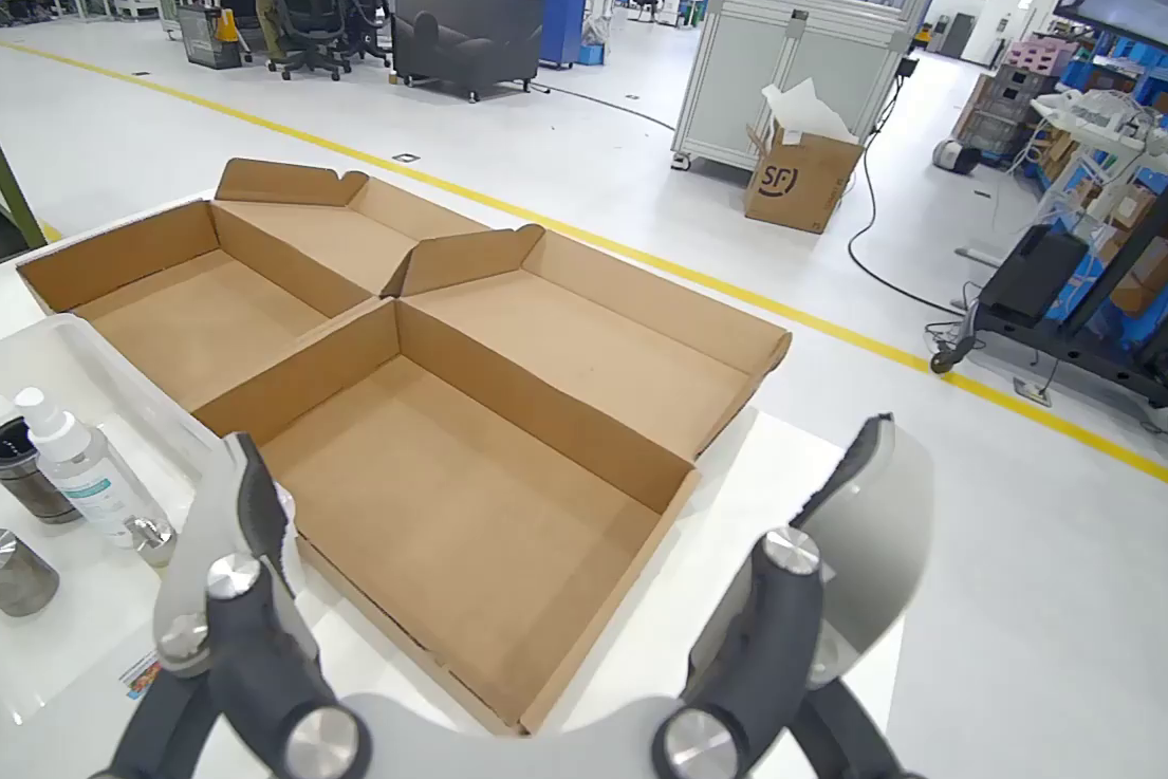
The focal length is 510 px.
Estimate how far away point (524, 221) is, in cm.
202.9
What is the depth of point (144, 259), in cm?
57.0
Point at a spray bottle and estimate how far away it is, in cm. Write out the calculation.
Location: (79, 462)
Edges: (59, 492), (109, 445)
Size in the image = √((109 − 59)² + (492 − 445)²) = 69 px
Real size ≈ 4.1 cm
Distance from the camera = focal length × real size ÷ size in the image = 510 × 4.1 ÷ 69 = 30.3 cm
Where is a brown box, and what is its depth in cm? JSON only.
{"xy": [483, 420], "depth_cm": 47.4}
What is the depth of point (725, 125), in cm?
234.1
